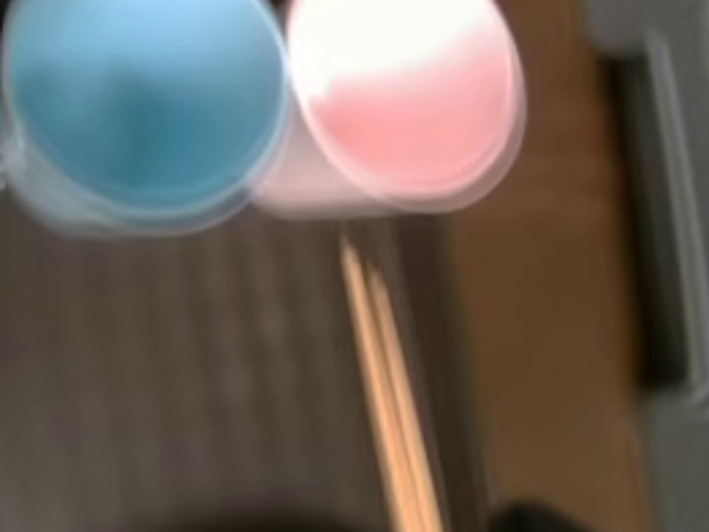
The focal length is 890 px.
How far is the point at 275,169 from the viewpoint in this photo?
0.28m

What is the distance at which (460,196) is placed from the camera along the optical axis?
1.222 feet

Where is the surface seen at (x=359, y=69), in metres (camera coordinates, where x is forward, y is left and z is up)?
(0.303, -0.001, 0.067)

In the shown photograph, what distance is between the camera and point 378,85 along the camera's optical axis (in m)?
0.30

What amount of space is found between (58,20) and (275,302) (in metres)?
0.14

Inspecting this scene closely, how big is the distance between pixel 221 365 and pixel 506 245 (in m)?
0.14

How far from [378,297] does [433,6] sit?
11.3 centimetres

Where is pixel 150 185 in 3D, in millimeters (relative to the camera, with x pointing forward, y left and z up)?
(224, 53, 21)

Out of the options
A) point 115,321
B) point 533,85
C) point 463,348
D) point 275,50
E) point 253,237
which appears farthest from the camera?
point 533,85

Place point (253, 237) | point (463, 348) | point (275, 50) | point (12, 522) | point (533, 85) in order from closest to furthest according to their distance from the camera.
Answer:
point (275, 50)
point (12, 522)
point (253, 237)
point (463, 348)
point (533, 85)

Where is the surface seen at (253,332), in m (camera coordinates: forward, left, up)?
(0.318, 0.037, -0.024)

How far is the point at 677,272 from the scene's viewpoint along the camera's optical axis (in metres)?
0.38

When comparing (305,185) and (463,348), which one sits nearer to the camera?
(305,185)

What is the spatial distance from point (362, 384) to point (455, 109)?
4.38 inches

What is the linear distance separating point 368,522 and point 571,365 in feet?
0.38

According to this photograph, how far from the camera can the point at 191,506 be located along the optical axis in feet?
0.98

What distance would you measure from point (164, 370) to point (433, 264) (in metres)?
0.12

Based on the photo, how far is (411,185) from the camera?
261mm

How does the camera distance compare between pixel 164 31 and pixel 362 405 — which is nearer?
pixel 164 31

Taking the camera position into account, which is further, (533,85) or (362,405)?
(533,85)

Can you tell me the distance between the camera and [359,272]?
34.0cm

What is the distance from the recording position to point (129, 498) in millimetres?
289

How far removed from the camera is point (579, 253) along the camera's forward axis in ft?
1.32
